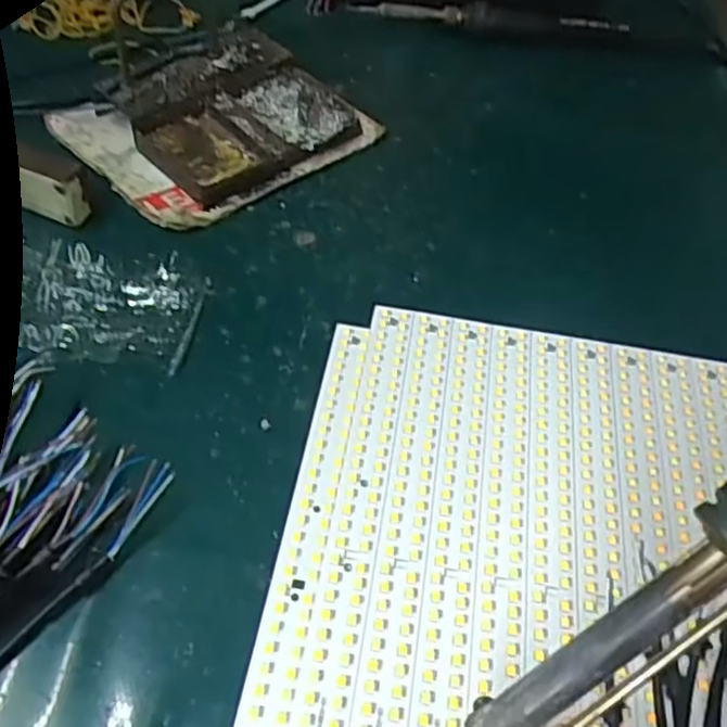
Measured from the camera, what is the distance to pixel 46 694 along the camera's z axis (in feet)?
0.769

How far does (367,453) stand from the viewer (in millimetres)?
301

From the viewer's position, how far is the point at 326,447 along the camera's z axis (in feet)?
0.989

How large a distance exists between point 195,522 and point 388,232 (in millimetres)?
184

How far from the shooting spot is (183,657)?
24.6 cm

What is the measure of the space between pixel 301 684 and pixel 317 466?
0.271 ft

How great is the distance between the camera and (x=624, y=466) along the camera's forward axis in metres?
0.305

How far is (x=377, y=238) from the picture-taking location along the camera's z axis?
1.265 feet

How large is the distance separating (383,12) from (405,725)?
447mm

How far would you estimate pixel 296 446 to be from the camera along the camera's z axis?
0.301 m

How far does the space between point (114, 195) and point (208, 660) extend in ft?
0.787

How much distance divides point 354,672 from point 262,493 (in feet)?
0.244

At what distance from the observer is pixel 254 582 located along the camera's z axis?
26.5 centimetres

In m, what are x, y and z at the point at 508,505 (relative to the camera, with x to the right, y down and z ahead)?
(0.056, 0.054, 0.290)

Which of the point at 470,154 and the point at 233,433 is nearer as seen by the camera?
the point at 233,433

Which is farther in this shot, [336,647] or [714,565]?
[336,647]

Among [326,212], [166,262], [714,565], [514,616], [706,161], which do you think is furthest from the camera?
[706,161]

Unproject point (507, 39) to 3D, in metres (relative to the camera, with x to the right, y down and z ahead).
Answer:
(0.097, -0.218, 0.508)

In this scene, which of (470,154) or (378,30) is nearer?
(470,154)

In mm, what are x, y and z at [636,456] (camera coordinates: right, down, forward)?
(111, 38, 308)

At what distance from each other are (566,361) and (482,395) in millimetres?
45

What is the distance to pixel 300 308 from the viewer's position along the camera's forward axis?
0.349 metres

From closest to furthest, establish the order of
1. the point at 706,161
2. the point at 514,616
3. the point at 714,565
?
the point at 714,565, the point at 514,616, the point at 706,161
